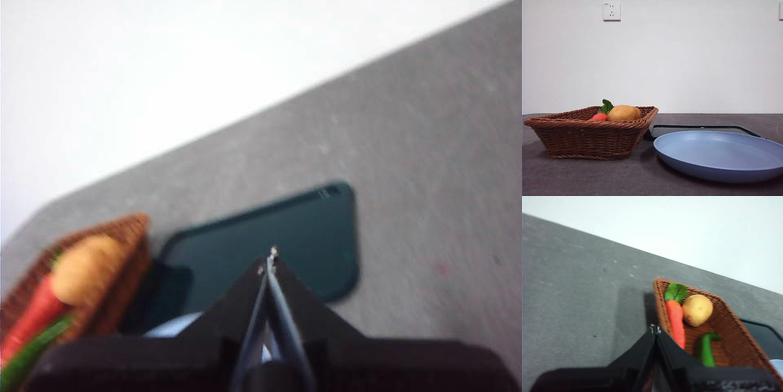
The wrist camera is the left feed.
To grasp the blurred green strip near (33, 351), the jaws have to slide left.
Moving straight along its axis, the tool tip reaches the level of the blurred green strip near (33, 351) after 7.8 in.
